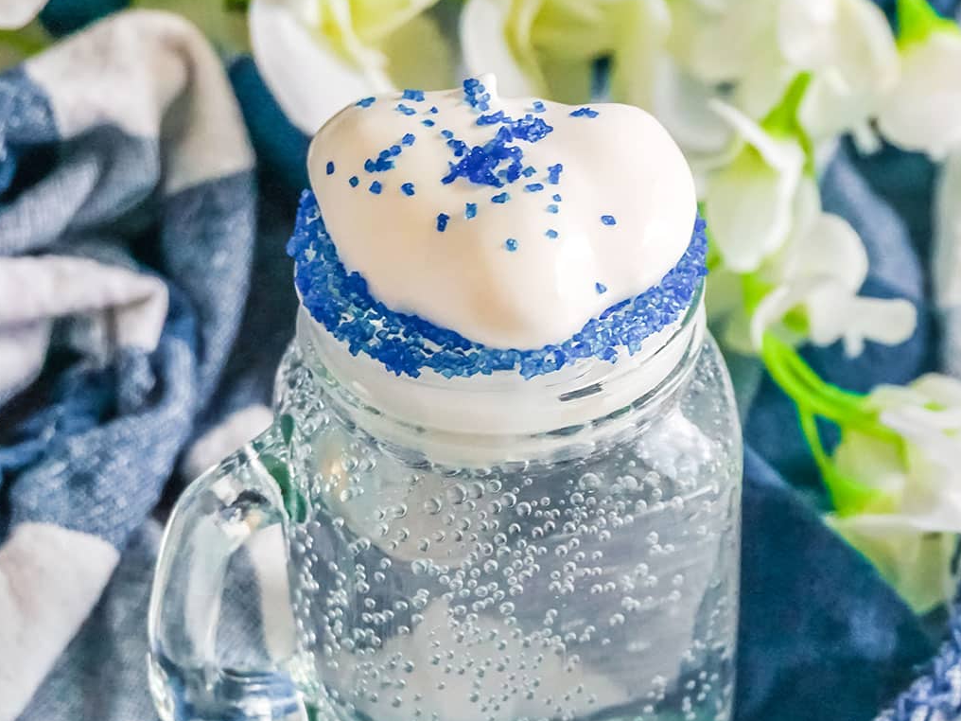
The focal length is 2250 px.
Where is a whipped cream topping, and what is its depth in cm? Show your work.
Location: (502, 208)
Edges: (312, 184), (693, 225)
Size in the image = √((693 − 312)² + (225 − 184)²) = 383 px
Actual size ≈ 4.5 cm
Distance from the camera = focal length × actual size ÷ size in the image = 2250 × 4.5 ÷ 383 = 26.4 cm
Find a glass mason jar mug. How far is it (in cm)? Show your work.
Location: (466, 593)
Edges: (153, 629), (734, 571)
Size in the image = √((734 − 153)² + (629 − 571)²) = 584 px
Actual size ≈ 7.9 cm
Distance from the camera = focal length × actual size ÷ size in the image = 2250 × 7.9 ÷ 584 = 30.4 cm
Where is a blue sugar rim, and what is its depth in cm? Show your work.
Location: (456, 349)
Edges: (303, 302), (674, 322)
Size in the image = √((674 − 303)² + (322 − 302)²) = 372 px
Actual size ≈ 4.4 cm
Distance from the camera = focal length × actual size ÷ size in the image = 2250 × 4.4 ÷ 372 = 26.6 cm
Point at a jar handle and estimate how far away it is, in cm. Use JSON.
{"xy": [212, 589], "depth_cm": 31.4}
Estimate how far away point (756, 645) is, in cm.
34.2
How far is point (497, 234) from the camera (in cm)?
25.8
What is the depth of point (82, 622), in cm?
34.8
